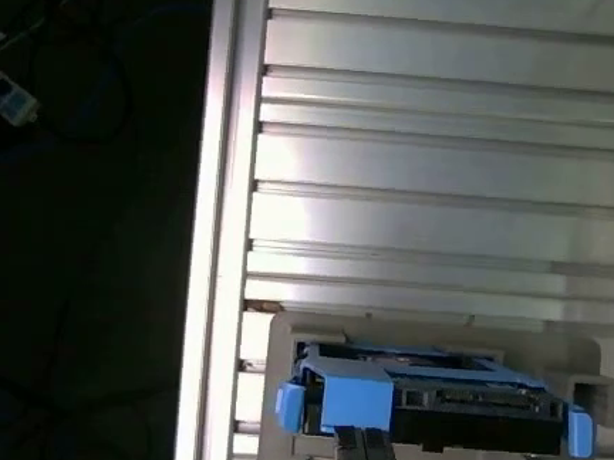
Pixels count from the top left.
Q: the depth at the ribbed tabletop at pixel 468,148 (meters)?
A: 0.378 meters
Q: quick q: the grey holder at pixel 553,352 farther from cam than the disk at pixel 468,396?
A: Yes
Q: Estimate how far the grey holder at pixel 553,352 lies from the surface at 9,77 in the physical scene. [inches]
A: 49.7 inches
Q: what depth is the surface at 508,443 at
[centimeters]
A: 21.1 centimeters
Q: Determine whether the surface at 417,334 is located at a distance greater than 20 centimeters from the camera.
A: Yes
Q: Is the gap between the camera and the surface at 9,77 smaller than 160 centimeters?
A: Yes
